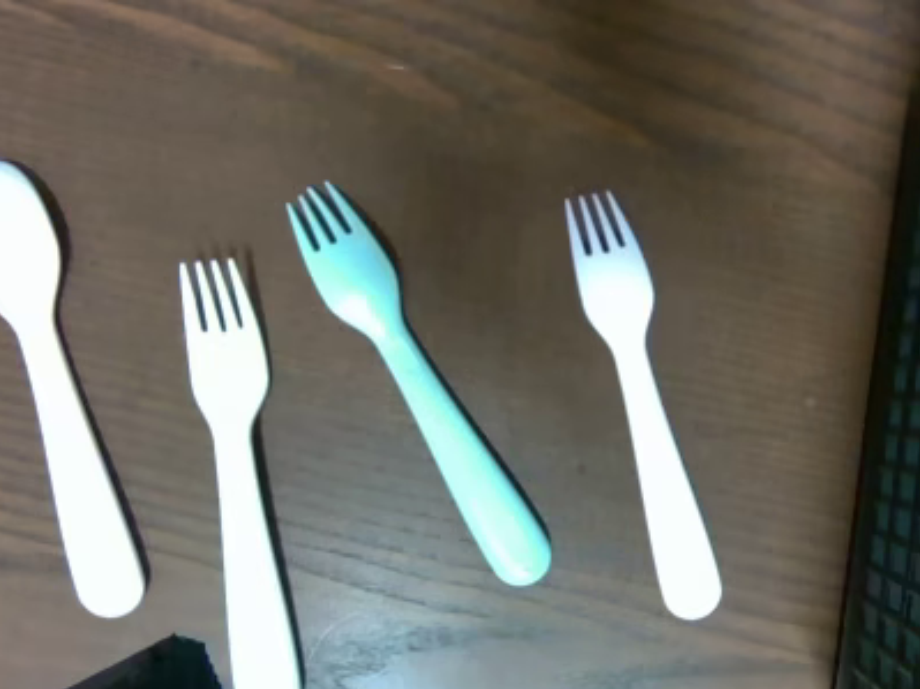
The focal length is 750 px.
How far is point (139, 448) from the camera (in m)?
0.260
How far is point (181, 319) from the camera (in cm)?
26.0
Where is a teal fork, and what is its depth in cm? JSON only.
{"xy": [349, 263], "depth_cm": 25.5}
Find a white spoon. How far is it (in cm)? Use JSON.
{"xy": [1, 229], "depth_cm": 25.0}
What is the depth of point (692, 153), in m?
0.275
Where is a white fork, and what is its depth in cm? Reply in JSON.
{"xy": [224, 344], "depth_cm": 25.9}
